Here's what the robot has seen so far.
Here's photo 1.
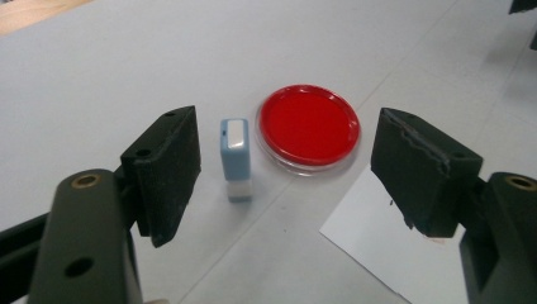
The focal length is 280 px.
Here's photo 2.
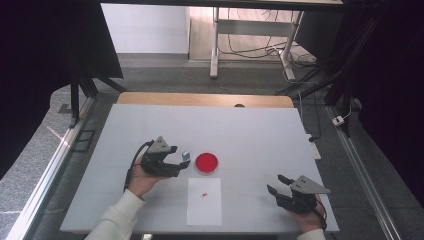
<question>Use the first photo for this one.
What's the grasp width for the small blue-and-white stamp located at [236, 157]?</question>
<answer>15 mm</answer>
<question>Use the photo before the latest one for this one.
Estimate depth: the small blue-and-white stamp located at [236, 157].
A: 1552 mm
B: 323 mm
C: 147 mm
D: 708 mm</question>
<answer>C: 147 mm</answer>
